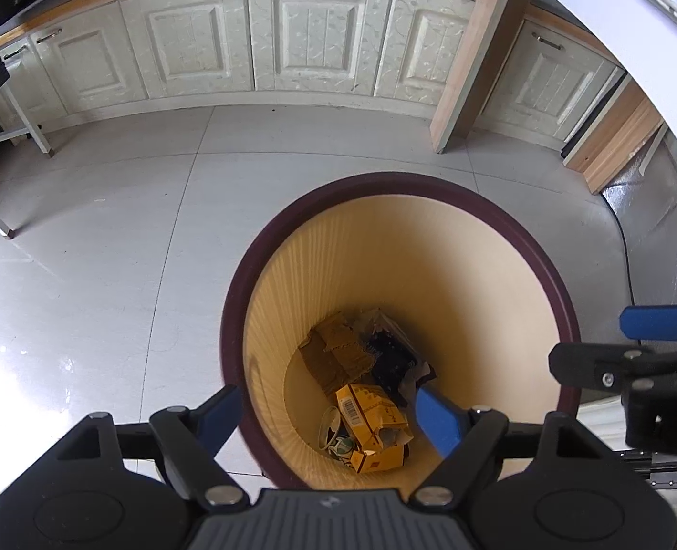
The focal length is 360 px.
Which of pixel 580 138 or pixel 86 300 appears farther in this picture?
pixel 580 138

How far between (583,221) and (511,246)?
994mm

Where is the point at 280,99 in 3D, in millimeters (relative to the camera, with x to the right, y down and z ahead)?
(-177, -555, 1011)

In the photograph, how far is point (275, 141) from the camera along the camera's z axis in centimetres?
96.4

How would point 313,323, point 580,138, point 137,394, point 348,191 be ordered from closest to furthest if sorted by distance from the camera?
point 348,191
point 313,323
point 137,394
point 580,138

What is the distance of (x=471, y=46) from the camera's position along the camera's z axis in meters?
0.702

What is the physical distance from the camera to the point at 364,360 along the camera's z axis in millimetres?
430

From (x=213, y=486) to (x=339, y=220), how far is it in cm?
23.4

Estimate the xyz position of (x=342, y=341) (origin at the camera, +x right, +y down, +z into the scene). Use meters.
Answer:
(0.005, 0.084, 0.441)

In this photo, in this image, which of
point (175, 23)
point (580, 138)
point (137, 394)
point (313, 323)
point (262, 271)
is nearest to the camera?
point (262, 271)

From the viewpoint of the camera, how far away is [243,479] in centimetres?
58.6

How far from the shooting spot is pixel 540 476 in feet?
0.186

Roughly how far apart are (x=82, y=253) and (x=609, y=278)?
1.552m

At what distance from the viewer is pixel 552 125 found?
0.995 m

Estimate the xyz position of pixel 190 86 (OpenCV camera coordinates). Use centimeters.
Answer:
(-45.2, -60.0, 93.0)

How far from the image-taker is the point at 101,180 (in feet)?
2.858

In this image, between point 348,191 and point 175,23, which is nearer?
point 348,191

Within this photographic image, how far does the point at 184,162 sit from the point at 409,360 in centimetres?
82.9

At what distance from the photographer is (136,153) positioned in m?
0.921

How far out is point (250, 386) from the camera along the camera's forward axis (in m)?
0.202

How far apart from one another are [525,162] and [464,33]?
499 millimetres

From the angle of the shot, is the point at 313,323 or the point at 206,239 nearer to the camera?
the point at 313,323

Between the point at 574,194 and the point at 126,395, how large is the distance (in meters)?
1.443
